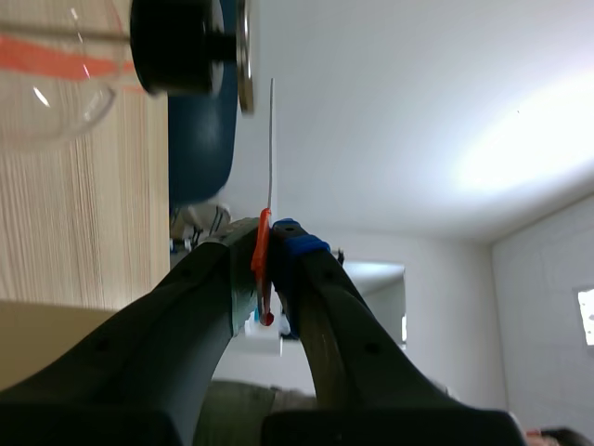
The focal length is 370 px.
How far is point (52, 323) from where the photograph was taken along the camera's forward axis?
180 millimetres

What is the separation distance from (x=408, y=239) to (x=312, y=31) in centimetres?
168.9

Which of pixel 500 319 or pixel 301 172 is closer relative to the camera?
pixel 301 172

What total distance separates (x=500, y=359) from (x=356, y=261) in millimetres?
1048

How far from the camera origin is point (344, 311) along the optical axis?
7.5 cm

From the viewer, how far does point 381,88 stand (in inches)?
47.02

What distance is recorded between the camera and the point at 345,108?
4.250 feet

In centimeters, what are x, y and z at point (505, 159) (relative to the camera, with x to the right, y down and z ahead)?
(84.5, -25.5, 149.8)

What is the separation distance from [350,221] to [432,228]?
0.506 metres

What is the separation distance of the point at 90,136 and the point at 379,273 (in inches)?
89.16

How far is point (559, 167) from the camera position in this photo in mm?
1516

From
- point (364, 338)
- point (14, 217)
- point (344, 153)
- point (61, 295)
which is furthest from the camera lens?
point (344, 153)

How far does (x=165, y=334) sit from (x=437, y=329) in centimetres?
243.6

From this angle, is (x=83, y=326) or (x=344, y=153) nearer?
(x=83, y=326)

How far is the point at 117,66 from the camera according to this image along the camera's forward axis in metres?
0.338

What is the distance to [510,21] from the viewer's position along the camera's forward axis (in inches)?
36.84

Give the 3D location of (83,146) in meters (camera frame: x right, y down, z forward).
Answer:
(-0.180, -0.061, 0.297)

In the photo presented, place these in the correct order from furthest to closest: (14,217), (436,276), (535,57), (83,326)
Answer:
(436,276)
(535,57)
(14,217)
(83,326)

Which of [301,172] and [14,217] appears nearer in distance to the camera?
[14,217]

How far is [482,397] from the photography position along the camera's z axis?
212.7 cm

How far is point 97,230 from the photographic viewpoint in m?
0.327

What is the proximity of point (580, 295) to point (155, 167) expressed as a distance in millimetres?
1985

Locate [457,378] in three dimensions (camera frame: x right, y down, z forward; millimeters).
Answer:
(931, 947, 2160)
